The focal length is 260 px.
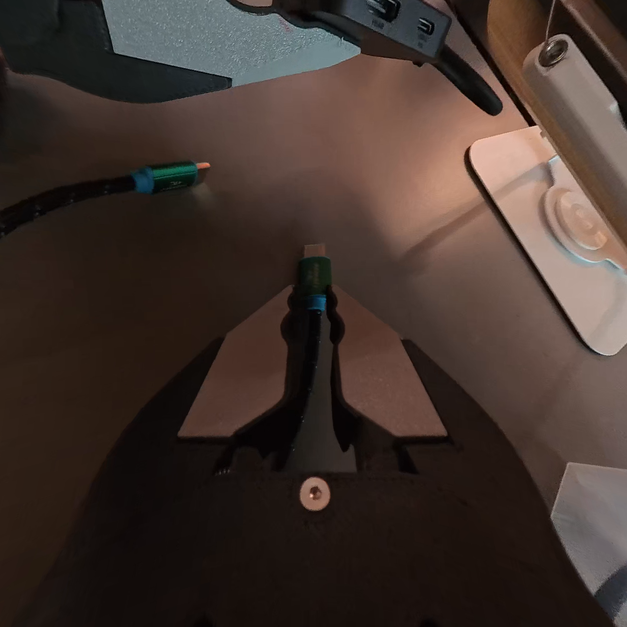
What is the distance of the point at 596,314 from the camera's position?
0.23 m

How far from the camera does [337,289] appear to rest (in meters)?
0.13

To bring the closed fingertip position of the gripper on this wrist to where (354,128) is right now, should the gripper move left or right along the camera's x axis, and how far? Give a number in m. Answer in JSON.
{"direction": "right", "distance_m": 0.034}

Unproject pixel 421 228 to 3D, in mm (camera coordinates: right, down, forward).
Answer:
(85, -67, 207)

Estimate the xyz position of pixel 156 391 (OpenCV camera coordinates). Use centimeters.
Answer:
(-7.7, 3.8, 12.8)

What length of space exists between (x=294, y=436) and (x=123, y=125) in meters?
0.21

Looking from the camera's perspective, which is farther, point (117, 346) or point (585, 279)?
point (585, 279)

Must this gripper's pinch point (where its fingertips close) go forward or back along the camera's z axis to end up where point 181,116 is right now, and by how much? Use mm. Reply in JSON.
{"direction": "forward", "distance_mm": 20}

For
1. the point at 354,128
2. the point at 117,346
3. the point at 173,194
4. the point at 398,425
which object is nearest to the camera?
the point at 398,425

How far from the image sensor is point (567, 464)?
0.18 m

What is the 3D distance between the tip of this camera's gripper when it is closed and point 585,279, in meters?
0.27

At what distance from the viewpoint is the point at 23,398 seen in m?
0.11

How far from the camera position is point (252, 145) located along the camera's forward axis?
18.3 centimetres

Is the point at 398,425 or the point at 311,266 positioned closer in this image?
the point at 398,425

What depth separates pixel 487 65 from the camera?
0.991ft

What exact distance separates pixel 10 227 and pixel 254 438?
0.542 ft

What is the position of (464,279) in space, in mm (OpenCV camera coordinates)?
(118, -26, 206)

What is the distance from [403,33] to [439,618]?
163 mm

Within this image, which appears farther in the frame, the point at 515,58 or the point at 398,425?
the point at 515,58

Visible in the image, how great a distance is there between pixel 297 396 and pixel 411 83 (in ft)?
1.01

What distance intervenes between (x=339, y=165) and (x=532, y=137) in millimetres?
240

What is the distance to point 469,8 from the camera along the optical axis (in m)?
0.33

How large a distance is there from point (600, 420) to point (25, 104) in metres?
0.44

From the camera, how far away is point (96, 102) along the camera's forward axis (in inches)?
6.23

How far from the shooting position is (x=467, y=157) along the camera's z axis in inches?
9.74

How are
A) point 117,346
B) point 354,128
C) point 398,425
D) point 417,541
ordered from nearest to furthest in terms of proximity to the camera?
point 417,541
point 398,425
point 117,346
point 354,128

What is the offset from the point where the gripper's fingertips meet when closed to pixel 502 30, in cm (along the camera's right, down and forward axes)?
(11.6, -15.9, 0.8)
